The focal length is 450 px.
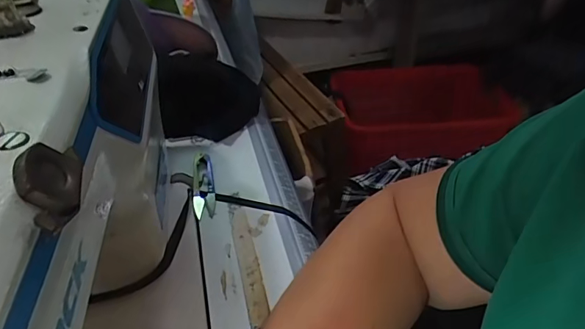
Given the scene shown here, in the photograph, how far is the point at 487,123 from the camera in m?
1.447

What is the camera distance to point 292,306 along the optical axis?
33.2 centimetres

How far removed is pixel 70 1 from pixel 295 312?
0.283m

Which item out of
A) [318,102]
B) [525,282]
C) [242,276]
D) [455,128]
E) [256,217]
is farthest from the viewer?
[455,128]

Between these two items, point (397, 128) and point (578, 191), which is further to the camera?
point (397, 128)

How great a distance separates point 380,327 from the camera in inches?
12.26

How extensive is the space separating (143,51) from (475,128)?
1260 mm

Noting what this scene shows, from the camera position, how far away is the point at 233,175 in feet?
1.691

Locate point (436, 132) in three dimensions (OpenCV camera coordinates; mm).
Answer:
(435, -97, 1357)

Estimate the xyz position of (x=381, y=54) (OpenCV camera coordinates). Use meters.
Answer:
(0.359, -0.441, 1.803)

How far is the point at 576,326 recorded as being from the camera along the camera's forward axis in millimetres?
223

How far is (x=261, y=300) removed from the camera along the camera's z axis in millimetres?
384

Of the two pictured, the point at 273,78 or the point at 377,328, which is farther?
the point at 273,78

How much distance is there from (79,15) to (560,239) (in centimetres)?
33.3

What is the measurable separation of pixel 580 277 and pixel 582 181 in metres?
0.049

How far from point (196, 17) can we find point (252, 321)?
2.528ft

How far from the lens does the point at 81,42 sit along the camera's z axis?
0.881 feet

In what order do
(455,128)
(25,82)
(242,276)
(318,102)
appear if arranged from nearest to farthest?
(25,82)
(242,276)
(318,102)
(455,128)

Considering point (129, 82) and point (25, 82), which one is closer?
point (25, 82)

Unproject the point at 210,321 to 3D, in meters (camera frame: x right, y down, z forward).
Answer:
(-0.068, 0.129, 0.370)

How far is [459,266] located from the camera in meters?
0.318

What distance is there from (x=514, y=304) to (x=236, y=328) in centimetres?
20.9

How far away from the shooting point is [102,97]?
0.267 metres
